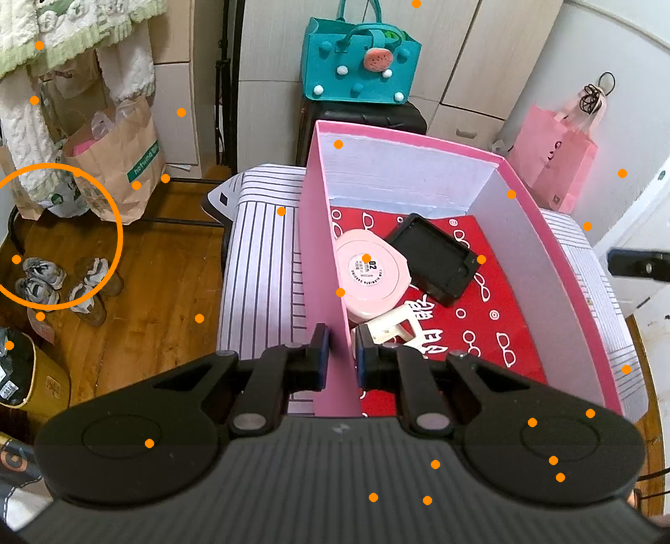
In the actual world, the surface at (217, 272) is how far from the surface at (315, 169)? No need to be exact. 87 cm
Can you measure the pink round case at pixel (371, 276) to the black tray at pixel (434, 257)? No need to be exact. 8 cm
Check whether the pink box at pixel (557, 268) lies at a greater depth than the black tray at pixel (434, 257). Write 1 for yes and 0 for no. 0
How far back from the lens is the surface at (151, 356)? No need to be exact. 78 cm
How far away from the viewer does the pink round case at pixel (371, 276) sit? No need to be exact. 25 cm
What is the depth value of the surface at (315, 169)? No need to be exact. 23 cm
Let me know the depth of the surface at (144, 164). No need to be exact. 82 cm
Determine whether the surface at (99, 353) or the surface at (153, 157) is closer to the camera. The surface at (99, 353)
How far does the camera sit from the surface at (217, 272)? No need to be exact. 100 cm
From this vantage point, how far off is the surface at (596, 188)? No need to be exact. 71 cm
